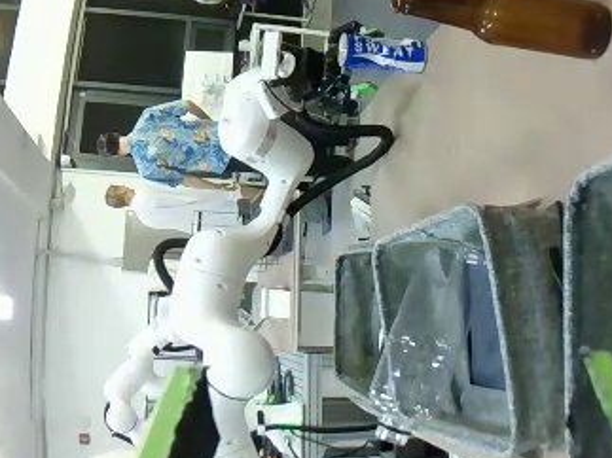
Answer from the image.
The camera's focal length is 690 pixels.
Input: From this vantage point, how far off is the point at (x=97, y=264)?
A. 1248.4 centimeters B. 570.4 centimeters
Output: B
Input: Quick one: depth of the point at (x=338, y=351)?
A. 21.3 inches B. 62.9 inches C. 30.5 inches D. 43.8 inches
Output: D
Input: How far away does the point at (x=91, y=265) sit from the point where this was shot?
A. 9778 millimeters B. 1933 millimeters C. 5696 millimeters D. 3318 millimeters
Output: C
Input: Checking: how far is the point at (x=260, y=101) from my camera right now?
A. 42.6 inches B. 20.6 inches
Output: A
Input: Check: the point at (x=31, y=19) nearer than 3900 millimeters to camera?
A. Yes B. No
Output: B
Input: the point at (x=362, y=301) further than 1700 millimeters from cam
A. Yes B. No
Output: B
